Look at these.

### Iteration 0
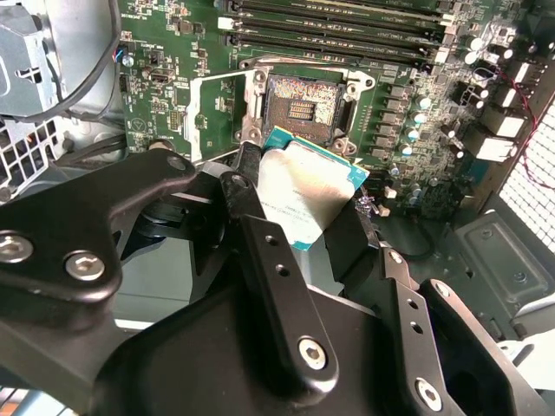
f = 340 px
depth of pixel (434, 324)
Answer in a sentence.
Pixel (434, 324) sits 10.4 cm from the camera.

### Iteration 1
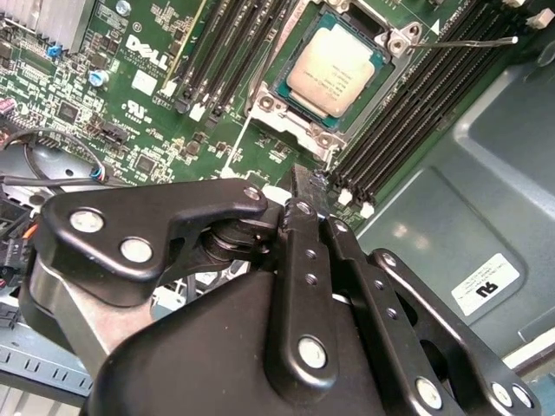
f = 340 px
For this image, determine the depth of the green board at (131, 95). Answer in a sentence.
From the lens, the green board at (131, 95) is about 22.1 cm away.
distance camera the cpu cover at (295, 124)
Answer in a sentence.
From the viewpoint of this photo, the cpu cover at (295, 124) is 22.3 cm away.
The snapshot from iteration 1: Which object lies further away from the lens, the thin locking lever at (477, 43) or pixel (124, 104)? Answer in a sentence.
Of the thin locking lever at (477, 43) and pixel (124, 104), the one sitting further away is pixel (124, 104).
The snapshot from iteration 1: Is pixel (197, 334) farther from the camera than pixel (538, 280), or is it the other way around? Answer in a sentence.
Of pixel (197, 334) and pixel (538, 280), the more distant from the viewpoint is pixel (538, 280).

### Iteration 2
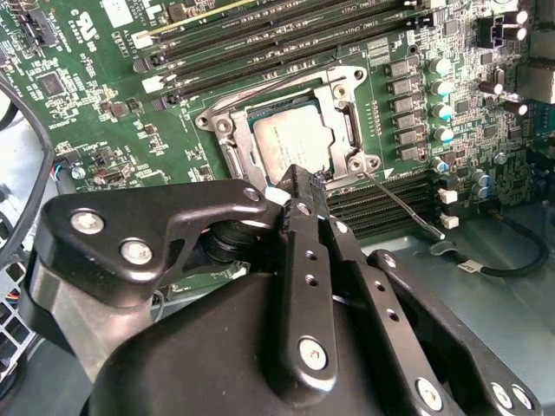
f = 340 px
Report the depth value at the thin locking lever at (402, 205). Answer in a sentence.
In camera coordinates, the thin locking lever at (402, 205) has a depth of 23.1 cm.
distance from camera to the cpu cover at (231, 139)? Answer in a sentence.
From the lens, the cpu cover at (231, 139) is about 20.7 cm away.
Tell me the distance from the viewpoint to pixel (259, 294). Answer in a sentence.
The estimated depth of pixel (259, 294) from the camera is 8.4 cm.
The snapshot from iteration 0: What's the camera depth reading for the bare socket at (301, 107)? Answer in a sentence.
Seen from the camera, the bare socket at (301, 107) lies at a depth of 27.1 cm.

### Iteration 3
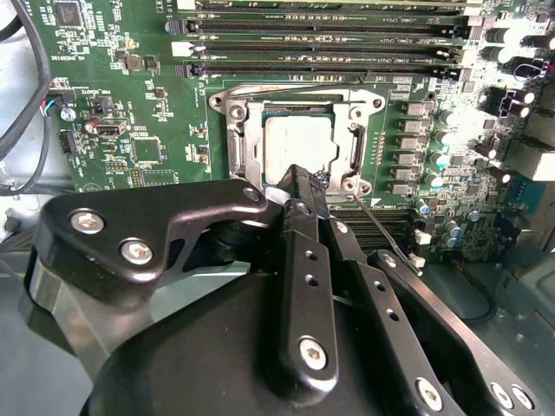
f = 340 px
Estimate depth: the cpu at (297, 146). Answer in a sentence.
The image puts the cpu at (297, 146) at a depth of 20.5 cm.
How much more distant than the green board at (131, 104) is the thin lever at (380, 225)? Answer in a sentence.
The thin lever at (380, 225) is farther from the camera than the green board at (131, 104) by 3.7 cm.
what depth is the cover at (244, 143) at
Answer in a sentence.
The cover at (244, 143) sits 20.4 cm from the camera.
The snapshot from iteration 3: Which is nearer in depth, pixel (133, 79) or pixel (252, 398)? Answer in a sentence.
Between pixel (133, 79) and pixel (252, 398), the one closer to the camera is pixel (252, 398).
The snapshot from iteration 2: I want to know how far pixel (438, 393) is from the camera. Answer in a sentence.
The camera is separated from pixel (438, 393) by 6.6 cm.
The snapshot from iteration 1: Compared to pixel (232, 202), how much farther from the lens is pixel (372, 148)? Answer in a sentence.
Along the optical axis, pixel (372, 148) is offset behind pixel (232, 202) by 13.4 cm.
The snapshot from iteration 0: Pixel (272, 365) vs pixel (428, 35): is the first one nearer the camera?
Yes.
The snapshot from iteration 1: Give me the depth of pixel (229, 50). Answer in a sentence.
Looking through the camera, pixel (229, 50) is about 20.5 cm away.
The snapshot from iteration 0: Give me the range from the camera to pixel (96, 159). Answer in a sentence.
The distance from the camera to pixel (96, 159) comes out to 32.2 cm.
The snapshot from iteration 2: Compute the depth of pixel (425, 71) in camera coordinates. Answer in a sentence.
In camera coordinates, pixel (425, 71) has a depth of 19.6 cm.
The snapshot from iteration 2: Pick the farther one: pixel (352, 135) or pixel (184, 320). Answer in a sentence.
Of the two, pixel (352, 135) and pixel (184, 320), the farther is pixel (352, 135).
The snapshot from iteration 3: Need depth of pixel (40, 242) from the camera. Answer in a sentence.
The z-distance from the camera to pixel (40, 242) is 7.2 cm.
